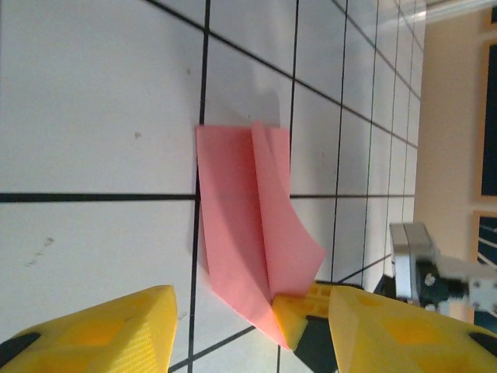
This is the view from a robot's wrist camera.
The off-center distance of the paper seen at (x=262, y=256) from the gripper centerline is 0.010 metres right.
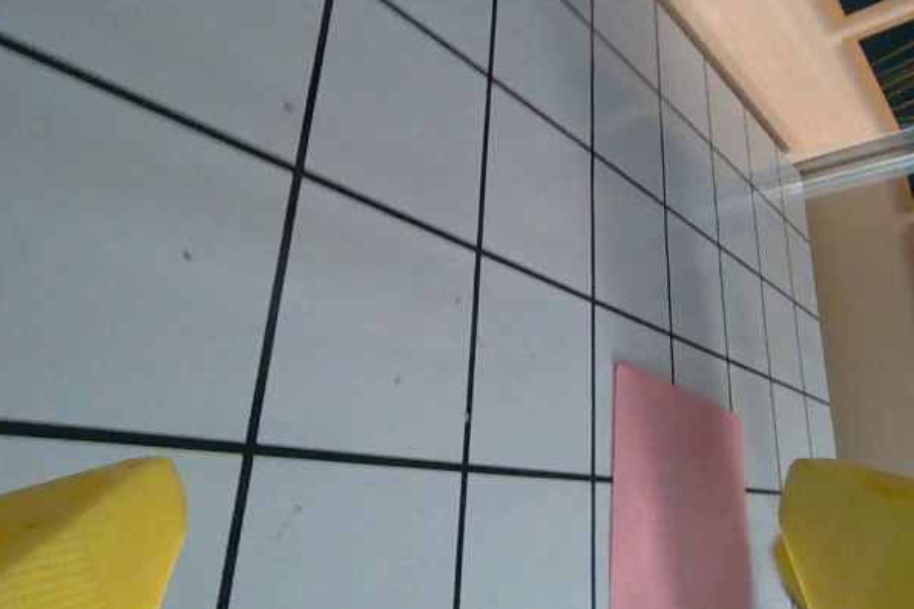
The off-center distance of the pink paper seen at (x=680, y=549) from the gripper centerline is 0.130 metres right.
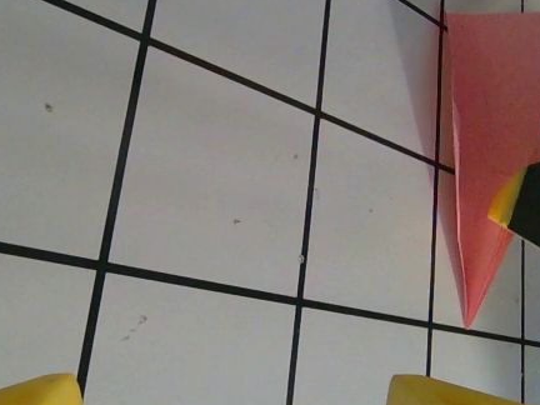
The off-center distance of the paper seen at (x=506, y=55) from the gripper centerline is 0.177 metres right.
